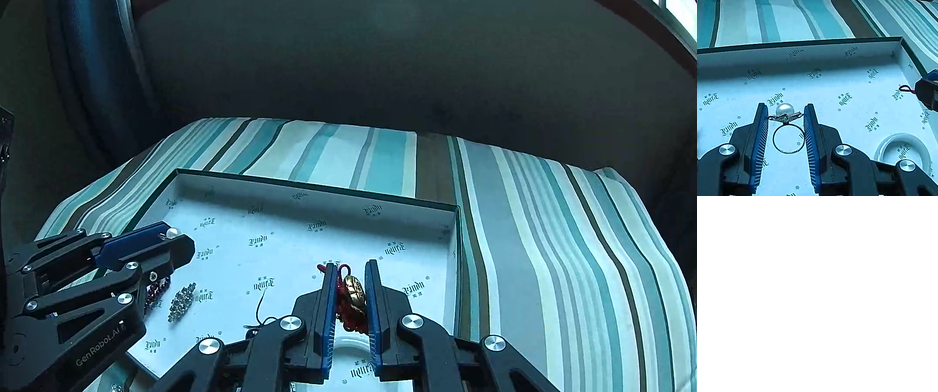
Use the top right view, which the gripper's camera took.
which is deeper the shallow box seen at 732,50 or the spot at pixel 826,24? the spot at pixel 826,24
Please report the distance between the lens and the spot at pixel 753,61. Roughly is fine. about 228 millimetres
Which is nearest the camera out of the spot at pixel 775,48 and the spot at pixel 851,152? the spot at pixel 851,152
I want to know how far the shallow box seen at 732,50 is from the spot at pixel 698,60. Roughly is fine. about 42 millimetres
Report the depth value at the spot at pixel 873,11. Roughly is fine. about 387 millimetres
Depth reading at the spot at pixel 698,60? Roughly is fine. about 204 millimetres
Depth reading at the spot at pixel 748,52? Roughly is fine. about 216 millimetres
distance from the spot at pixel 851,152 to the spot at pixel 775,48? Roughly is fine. about 171 millimetres
